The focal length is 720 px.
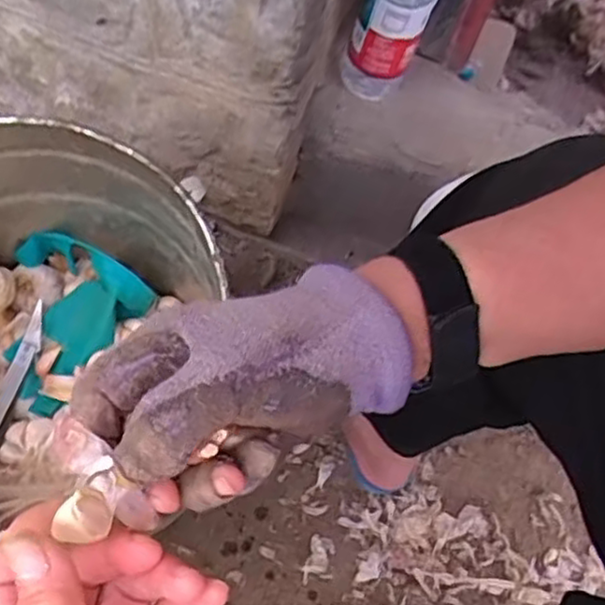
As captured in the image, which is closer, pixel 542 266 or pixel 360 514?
pixel 542 266

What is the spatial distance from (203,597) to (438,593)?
581mm

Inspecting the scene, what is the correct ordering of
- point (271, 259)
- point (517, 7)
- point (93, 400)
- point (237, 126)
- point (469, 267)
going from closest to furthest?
point (93, 400)
point (469, 267)
point (237, 126)
point (271, 259)
point (517, 7)

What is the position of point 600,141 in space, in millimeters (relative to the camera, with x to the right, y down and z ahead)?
(159, -85, 413)

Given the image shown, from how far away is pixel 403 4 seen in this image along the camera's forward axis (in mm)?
647

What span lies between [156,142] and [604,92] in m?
0.738

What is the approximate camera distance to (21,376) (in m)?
0.606

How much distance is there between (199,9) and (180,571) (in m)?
0.486

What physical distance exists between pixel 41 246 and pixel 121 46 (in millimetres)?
203

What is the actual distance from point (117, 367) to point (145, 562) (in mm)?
78

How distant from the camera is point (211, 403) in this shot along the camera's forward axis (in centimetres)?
25.8

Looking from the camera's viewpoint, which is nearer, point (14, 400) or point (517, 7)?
point (14, 400)

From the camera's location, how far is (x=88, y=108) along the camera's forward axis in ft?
2.508

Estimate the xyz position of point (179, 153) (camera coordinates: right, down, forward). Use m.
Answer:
(-0.131, -0.154, 0.762)

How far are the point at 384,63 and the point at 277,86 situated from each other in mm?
118

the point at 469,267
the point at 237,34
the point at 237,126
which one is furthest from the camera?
the point at 237,126

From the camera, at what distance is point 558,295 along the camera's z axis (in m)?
0.312

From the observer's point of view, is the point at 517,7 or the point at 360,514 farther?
the point at 517,7

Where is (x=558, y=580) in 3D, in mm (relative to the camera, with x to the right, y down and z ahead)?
(281, 307, 788)

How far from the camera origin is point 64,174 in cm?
56.0

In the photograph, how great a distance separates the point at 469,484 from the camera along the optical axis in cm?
83.9

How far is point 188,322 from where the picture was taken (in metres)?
0.291

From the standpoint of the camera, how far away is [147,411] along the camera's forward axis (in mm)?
257
